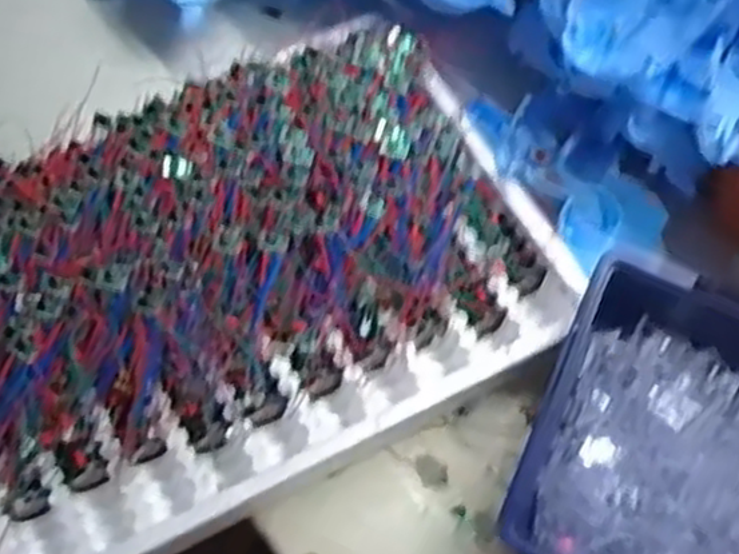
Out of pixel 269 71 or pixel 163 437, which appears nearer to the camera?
pixel 163 437

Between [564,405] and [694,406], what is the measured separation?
0.067 meters

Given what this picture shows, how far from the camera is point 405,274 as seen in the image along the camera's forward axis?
51.3 cm

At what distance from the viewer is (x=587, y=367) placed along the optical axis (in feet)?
1.634

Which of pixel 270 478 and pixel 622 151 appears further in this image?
pixel 622 151

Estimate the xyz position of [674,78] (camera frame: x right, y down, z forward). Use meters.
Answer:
(0.159, -0.104, 0.490)

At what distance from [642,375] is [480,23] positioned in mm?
290

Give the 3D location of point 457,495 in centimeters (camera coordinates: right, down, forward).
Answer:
(4.7, 11.9, 50.3)

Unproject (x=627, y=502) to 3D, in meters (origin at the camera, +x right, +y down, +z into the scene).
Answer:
(0.131, 0.115, 0.478)

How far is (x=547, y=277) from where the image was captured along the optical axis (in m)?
0.541

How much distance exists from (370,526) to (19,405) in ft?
0.642

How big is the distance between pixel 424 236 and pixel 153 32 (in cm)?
30.1

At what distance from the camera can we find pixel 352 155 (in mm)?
530

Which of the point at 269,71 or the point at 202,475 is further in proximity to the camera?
the point at 269,71

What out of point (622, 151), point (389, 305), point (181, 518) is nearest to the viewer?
point (181, 518)

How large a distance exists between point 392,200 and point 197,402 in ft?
0.512

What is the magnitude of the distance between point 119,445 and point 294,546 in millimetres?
107

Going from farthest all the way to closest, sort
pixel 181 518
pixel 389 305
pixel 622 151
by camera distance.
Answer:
pixel 622 151, pixel 389 305, pixel 181 518

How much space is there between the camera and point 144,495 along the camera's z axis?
47.4 cm

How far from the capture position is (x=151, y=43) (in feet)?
2.245

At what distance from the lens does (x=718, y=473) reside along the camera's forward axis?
0.479 m

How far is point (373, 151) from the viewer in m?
0.534

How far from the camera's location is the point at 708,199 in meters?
0.560
